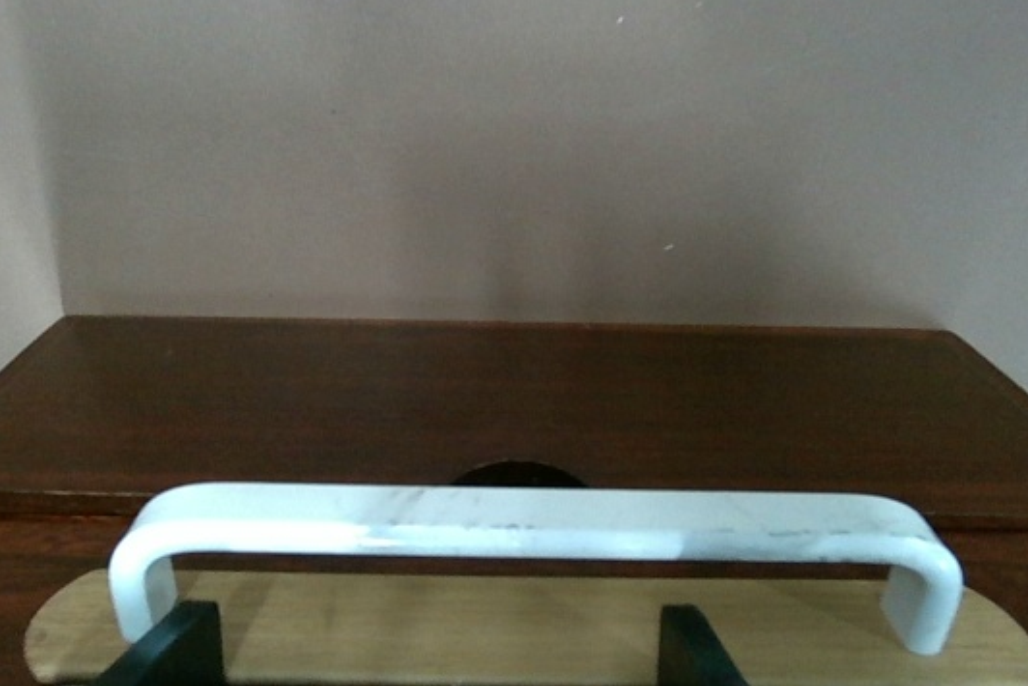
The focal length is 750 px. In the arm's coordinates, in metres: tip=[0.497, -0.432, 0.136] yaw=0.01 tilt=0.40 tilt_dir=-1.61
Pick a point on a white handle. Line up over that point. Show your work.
White handle: at (203, 516)
Spot straight below the gripper: (462, 335)
Gap right in the picture ~ -0.041 m
Gap up in the picture ~ 0.041 m (as if seen from straight overhead; perspective puts the point's pixel below the landing spot)
Picture right, in the arm's axes = (cos(yaw), sin(yaw)) = (cos(0.01), sin(0.01)) = (1.000, 0.010)
Picture up, in the arm's axes = (-sin(yaw), cos(yaw)) = (-0.010, 1.000)
Move = gap right * picture right + gap up * picture up = -0.041 * (1.000, 0.010) + 0.041 * (-0.010, 1.000) = (-0.041, 0.041) m
New position = tip + move = (0.497, -0.432) + (-0.041, 0.041) = (0.456, -0.391) m
Distance to move = sqrt((-0.041)**2 + 0.041**2) = 0.058 m
Already lined up (within 0.02 m)? 0.058 >= 0.02, so no
